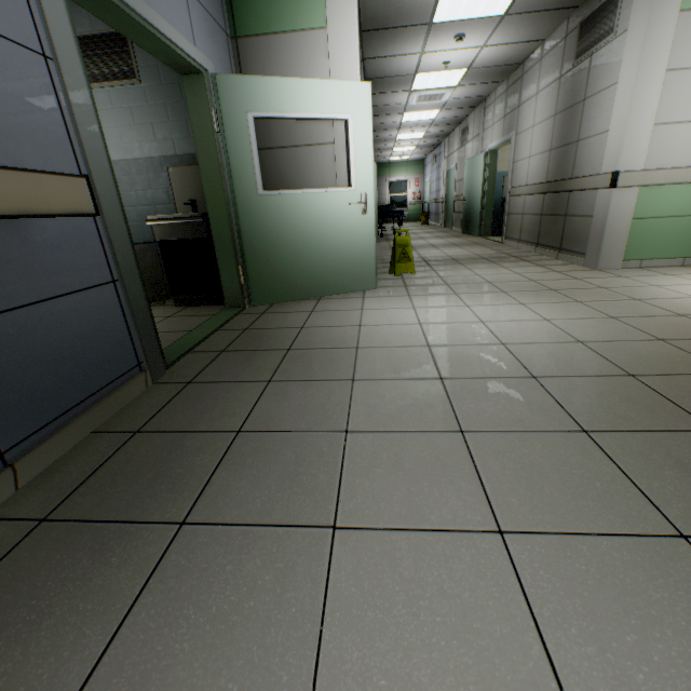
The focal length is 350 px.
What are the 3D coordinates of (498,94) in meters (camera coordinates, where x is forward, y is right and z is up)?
(7.83, 3.46, 5.69)

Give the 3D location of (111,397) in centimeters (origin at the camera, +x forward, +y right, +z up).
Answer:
(180, -122, -27)

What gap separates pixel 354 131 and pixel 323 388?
281 cm

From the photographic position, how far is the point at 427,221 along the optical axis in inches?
634

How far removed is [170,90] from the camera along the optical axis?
12.0ft

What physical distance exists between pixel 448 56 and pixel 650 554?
300 inches

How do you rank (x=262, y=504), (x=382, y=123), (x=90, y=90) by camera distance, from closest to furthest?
(x=262, y=504) → (x=90, y=90) → (x=382, y=123)

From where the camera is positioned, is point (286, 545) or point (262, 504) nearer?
point (286, 545)

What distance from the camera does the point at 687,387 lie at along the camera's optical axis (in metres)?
1.72

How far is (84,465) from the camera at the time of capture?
1.43 m

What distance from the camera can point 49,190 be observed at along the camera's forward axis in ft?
4.73

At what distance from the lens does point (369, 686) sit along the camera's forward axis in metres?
0.72

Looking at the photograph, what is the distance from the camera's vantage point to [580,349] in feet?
7.27

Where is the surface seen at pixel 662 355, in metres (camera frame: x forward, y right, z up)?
(2.06, 1.89, -0.06)

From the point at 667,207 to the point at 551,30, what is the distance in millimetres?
3452

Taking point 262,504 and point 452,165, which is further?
point 452,165

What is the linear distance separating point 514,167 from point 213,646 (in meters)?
8.46

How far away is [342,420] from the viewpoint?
5.34 feet

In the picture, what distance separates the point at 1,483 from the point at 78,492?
0.88 ft

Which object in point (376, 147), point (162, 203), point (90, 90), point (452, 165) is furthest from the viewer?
point (376, 147)

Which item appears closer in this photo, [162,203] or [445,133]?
[162,203]

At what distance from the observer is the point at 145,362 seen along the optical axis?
2.07 metres

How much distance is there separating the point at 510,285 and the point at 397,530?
3.61 meters
